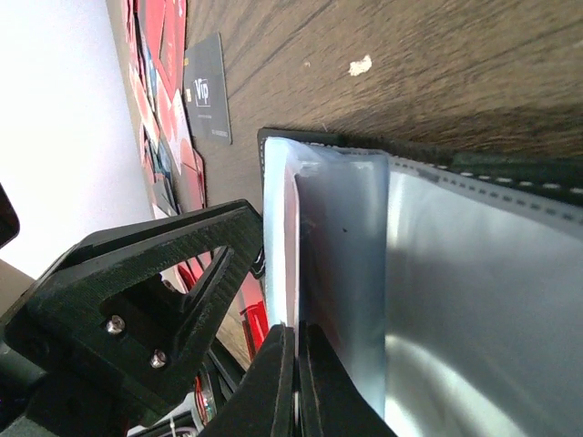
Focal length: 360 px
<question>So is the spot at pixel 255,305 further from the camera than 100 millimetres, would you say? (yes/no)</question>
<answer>yes</answer>
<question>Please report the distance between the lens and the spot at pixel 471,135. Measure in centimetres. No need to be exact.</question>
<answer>7 centimetres</answer>
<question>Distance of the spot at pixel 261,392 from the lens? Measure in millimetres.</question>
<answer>61 millimetres</answer>
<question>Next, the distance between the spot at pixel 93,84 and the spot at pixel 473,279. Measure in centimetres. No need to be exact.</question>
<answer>78 centimetres</answer>
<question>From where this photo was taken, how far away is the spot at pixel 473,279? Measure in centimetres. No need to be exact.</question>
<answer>7 centimetres</answer>
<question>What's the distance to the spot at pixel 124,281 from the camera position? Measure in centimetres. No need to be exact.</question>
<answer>12 centimetres</answer>
